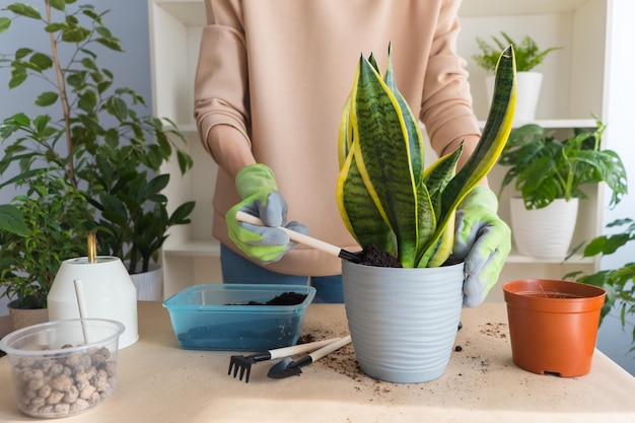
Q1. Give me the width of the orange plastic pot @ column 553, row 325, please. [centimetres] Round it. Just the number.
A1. 13

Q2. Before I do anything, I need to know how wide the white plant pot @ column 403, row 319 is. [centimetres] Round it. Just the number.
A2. 15

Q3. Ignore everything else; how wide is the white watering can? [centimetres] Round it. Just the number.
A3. 12

